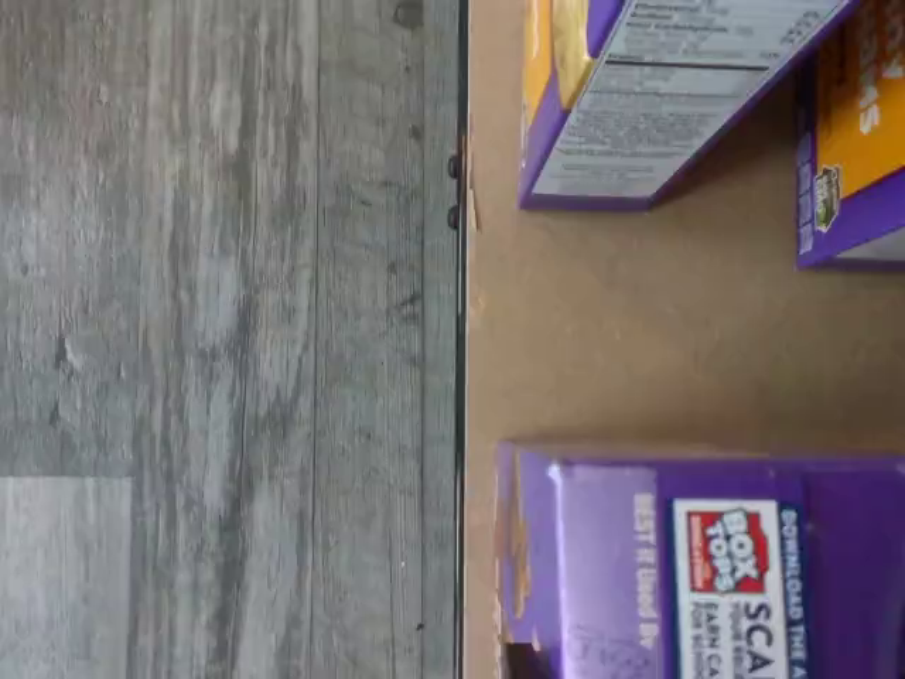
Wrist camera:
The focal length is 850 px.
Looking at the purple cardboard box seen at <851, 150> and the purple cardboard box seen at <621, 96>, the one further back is the purple cardboard box seen at <851, 150>.
